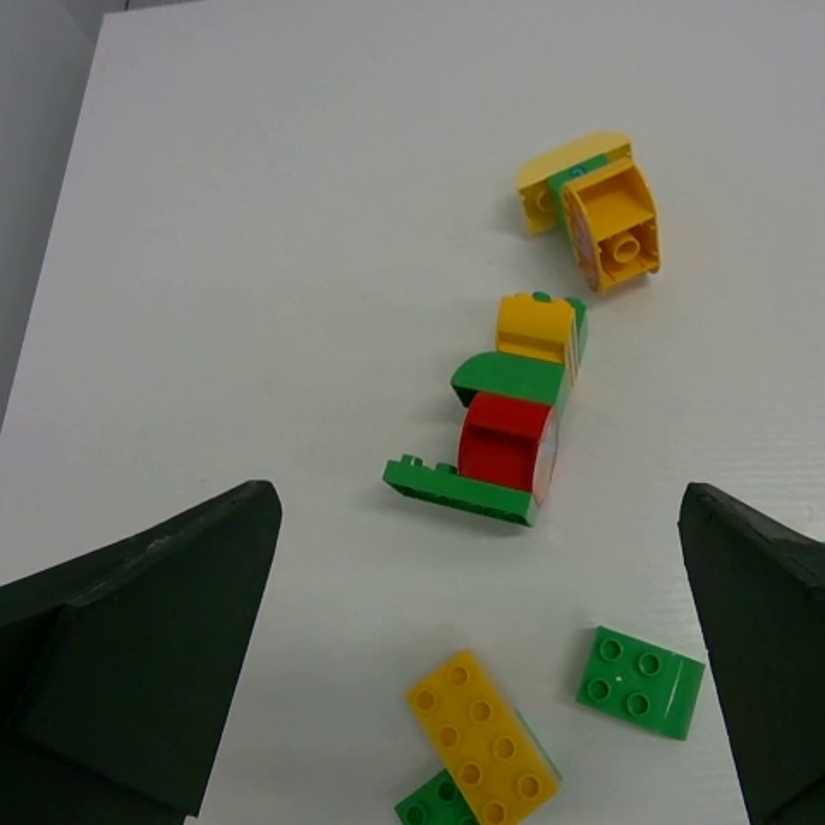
(1) Would you say the yellow block at (612,145) or the green square brick at (636,679) is closer to the gripper's fingertips?
Options: the green square brick | the yellow block
Solution: the green square brick
(2) which way does the green square brick at (636,679) need to move to get to the yellow-orange lego at (494,760)? left or right?
Options: left | right
Solution: left
